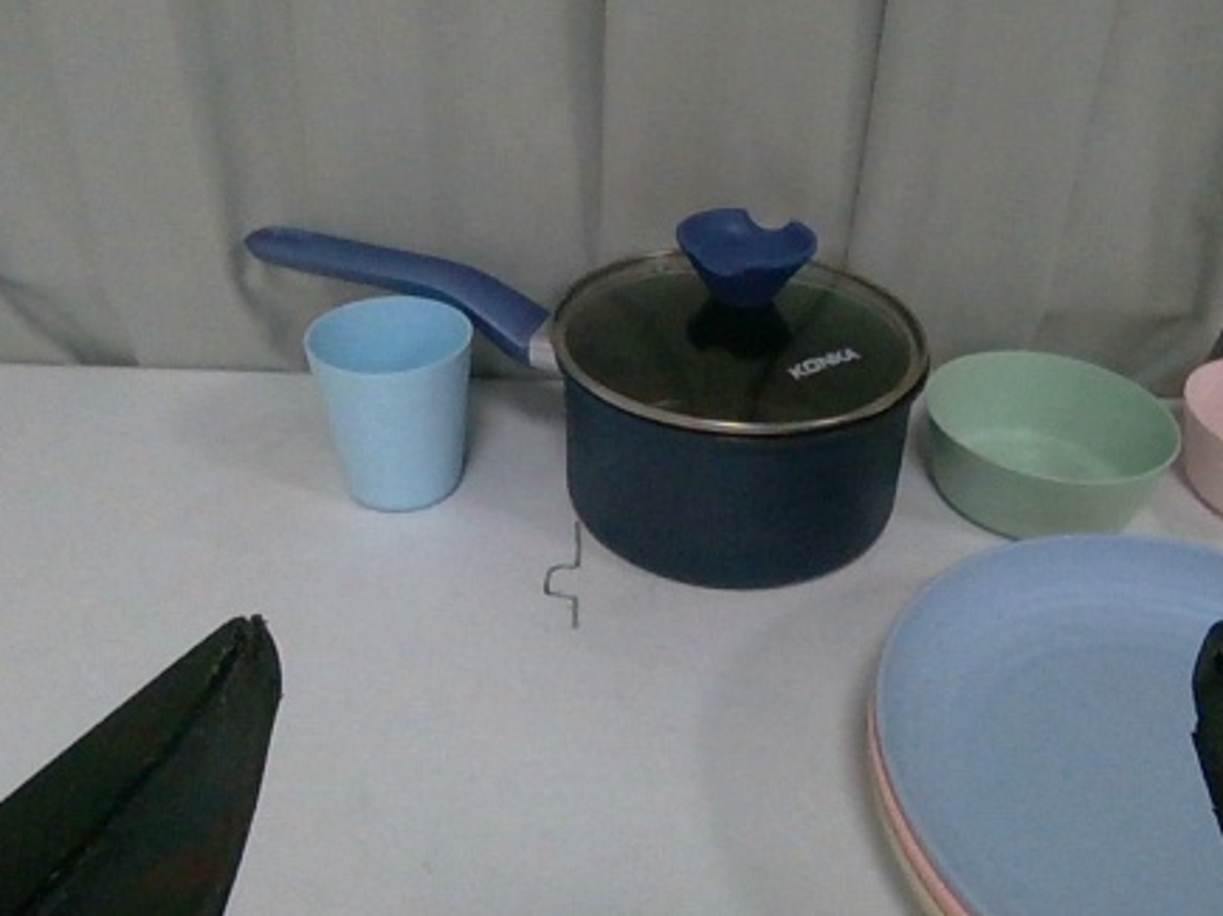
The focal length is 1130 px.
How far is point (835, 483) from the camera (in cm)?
47.5
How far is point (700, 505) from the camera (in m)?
0.474
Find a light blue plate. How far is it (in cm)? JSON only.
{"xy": [1035, 691], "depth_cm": 43.5}
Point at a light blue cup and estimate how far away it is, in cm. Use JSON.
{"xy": [401, 401], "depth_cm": 50.3}
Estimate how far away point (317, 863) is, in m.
0.378
